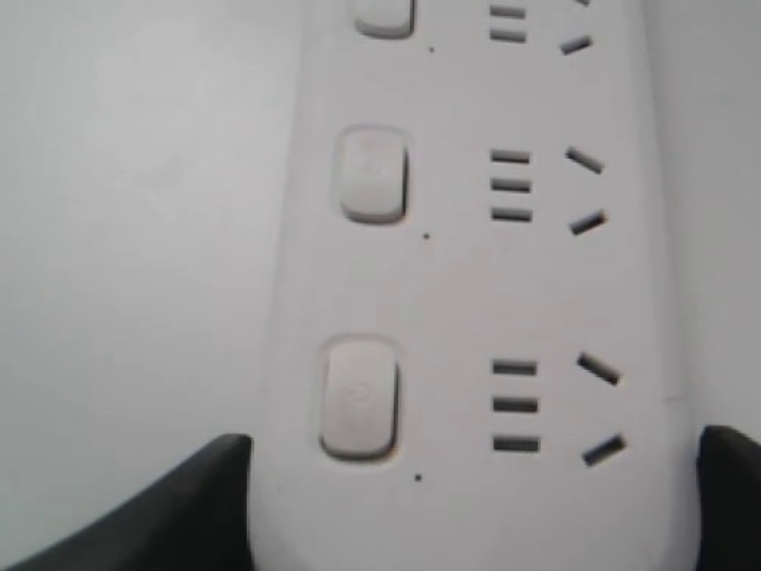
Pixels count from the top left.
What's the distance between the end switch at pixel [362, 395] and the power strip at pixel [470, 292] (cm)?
2.5 cm
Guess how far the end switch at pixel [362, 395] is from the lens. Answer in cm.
11.0 cm
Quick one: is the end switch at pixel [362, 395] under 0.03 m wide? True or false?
true
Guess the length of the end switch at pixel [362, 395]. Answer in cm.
1.8 cm
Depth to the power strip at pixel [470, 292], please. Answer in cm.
11.9 cm
